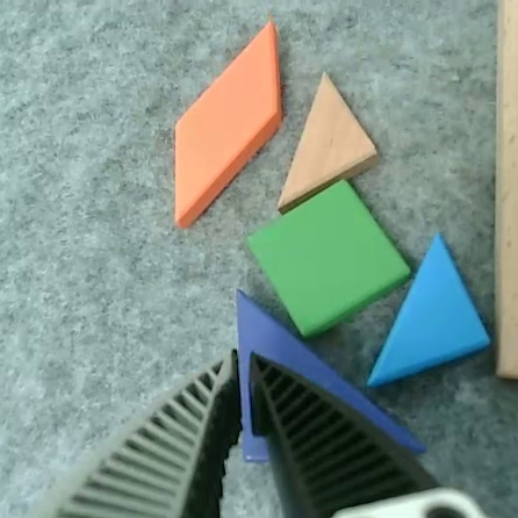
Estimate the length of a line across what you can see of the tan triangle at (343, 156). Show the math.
Physical size ≈ 2.4 cm
Edge pixels: (298, 141), (369, 166)
Size in the image = sqrt((369 - 298)^2 + (166 - 141)^2) = 75 px
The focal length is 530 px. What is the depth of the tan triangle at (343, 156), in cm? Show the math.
Distance from the camera = focal length * physical size / size in the image = 530 * 2.4 / 75 = 17.0 cm
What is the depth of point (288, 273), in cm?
14.8
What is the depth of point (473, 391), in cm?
14.4
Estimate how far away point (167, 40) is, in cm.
18.9
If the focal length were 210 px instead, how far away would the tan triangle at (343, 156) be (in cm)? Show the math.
Distance from the camera = focal length * physical size / size in the image = 210 * 2.4 / 75 = 6.7 cm
